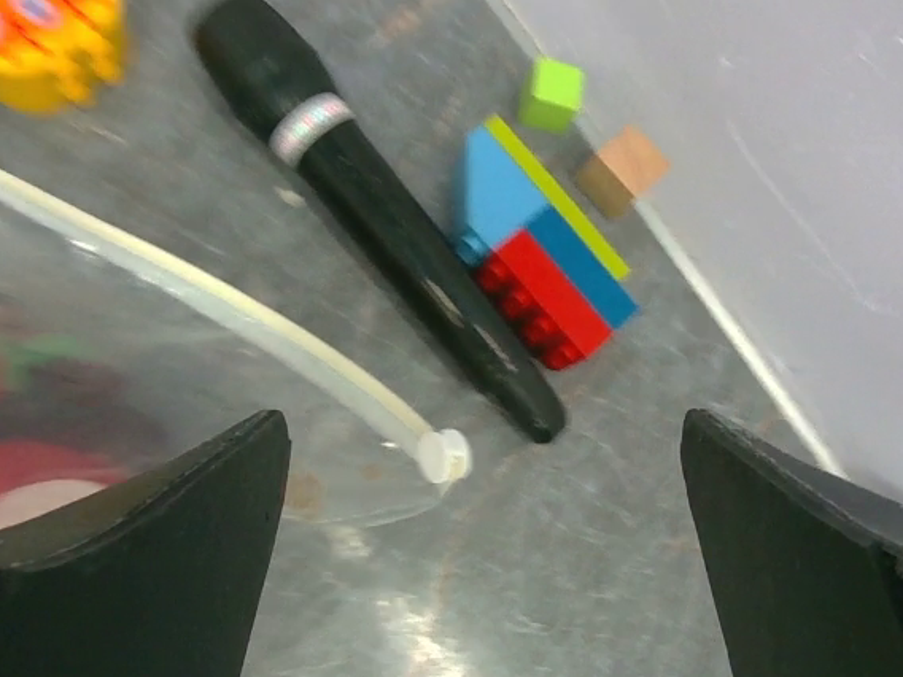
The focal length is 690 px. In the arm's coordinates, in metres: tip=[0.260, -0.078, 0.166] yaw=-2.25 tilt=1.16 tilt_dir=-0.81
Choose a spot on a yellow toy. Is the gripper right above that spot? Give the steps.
Yellow toy: pixel (34, 16)
Spot straight below the gripper: (387, 474)
Gap right in the picture ≈ -0.150 m
Gap up in the picture ≈ 0.171 m
Picture right, in the arm's axes = (cos(yaw), sin(yaw)) = (cos(-2.25), sin(-2.25)) = (-0.628, -0.778)
Picture up, in the arm's axes = (-sin(yaw), cos(yaw)) = (0.778, -0.628)
Move = gap right · picture right + gap up · picture up = -0.150 · (-0.628, -0.778) + 0.171 · (0.778, -0.628) = (0.227, 0.009) m
Target = tip + move = (0.260, -0.078) + (0.227, 0.009) = (0.487, -0.069) m
Length of the move = √(0.227² + 0.009²) = 0.227 m
Lined up (within 0.02 m)? 0.227 ≥ 0.02, so no
